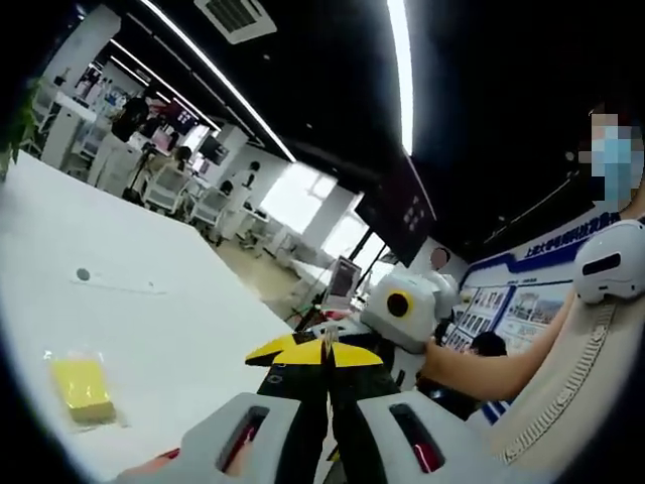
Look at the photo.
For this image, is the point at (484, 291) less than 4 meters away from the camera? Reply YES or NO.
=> YES
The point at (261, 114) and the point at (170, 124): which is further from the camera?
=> point at (261, 114)
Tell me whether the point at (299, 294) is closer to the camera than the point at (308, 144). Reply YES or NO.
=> YES
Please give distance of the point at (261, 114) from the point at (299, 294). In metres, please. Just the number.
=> 3.84
